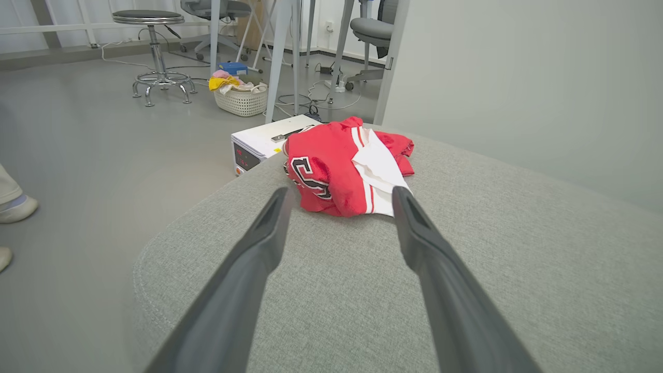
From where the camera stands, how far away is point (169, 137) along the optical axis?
1165 mm

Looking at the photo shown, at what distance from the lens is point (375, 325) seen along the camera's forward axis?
0.663 feet

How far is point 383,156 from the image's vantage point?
31.6 centimetres

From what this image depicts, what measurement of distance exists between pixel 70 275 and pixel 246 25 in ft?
8.148

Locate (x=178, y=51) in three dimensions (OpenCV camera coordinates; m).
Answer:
(-1.533, -1.288, 2.498)

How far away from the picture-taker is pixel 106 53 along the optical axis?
2082 millimetres

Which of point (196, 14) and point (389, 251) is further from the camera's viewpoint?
point (196, 14)

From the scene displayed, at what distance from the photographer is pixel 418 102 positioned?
2.373 feet

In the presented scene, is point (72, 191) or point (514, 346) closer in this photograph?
point (514, 346)

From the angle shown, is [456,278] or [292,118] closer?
[456,278]

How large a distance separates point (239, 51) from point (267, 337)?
98.98 inches

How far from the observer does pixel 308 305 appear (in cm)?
21.3

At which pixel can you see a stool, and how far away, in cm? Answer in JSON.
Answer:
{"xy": [148, 14], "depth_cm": 118.0}

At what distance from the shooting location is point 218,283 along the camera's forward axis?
6.4 centimetres

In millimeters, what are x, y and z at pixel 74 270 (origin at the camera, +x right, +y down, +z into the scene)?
(-646, 233, 604)

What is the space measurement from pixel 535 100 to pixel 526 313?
56.4cm

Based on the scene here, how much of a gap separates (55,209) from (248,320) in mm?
1094

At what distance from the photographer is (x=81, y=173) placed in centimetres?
90.1
